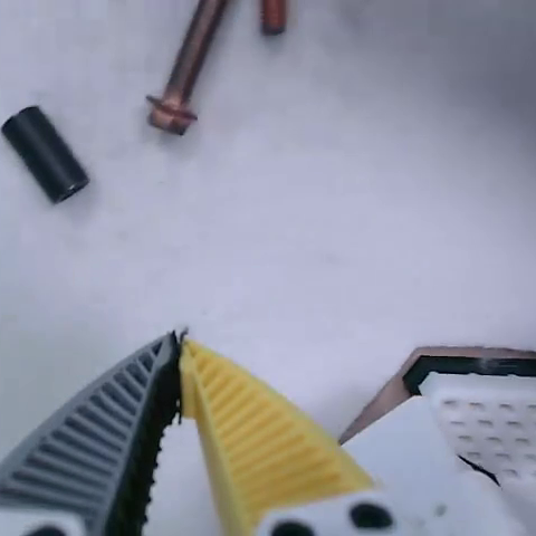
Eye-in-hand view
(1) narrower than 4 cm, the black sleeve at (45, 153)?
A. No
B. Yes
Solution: B. Yes
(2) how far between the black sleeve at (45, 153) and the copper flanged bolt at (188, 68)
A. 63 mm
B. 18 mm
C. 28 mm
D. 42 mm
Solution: A. 63 mm
